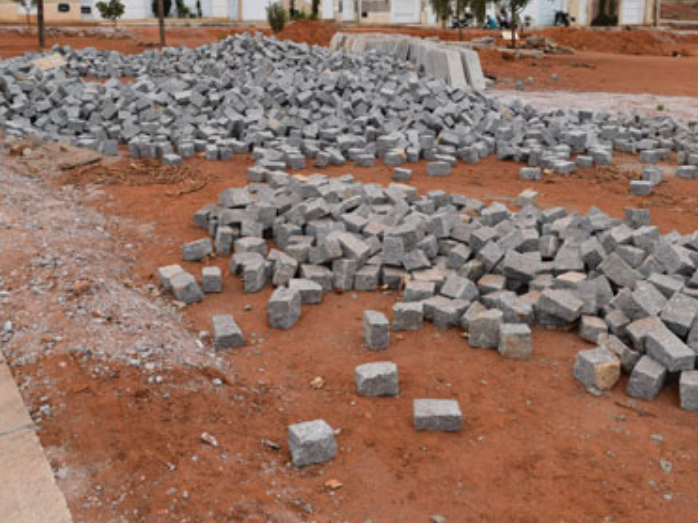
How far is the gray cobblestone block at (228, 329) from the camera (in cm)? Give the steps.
Endpoints: (228, 314), (228, 348)
Actual size ≈ 21.0 cm
Apparent size = 348 − 314 = 34 px
Focal length ≈ 730 px
Depth = focal length × actual size ÷ apparent size = 730 × 21.0 ÷ 34 = 450.9 cm
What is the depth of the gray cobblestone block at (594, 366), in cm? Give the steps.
Endpoints: (573, 369), (621, 369)
Actual size ≈ 26.8 cm
Apparent size = 621 − 573 = 48 px
Depth = focal length × actual size ÷ apparent size = 730 × 26.8 ÷ 48 = 407.6 cm
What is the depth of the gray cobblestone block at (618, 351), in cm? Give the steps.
Endpoints: (598, 337), (634, 365)
Actual size ≈ 26.4 cm
Apparent size = √((634 − 598)² + (365 − 337)²) = 46 px
Depth = focal length × actual size ÷ apparent size = 730 × 26.4 ÷ 46 = 419.0 cm
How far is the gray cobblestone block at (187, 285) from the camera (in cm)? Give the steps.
Endpoints: (187, 272), (187, 304)
Actual size ≈ 22.0 cm
Apparent size = 304 − 272 = 32 px
Depth = focal length × actual size ÷ apparent size = 730 × 22.0 ÷ 32 = 501.9 cm
